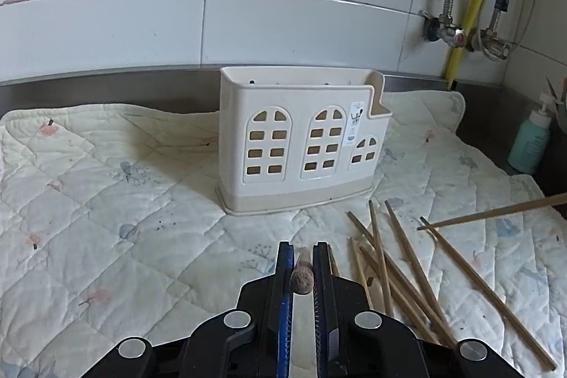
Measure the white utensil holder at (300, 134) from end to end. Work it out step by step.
True size: about 15.7 cm
Endpoints: (303, 206), (306, 67)
Apparent size = sqrt((306 - 303)^2 + (206 - 67)^2) = 139 px
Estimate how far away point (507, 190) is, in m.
0.476
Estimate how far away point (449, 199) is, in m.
0.438
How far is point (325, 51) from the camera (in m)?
0.502
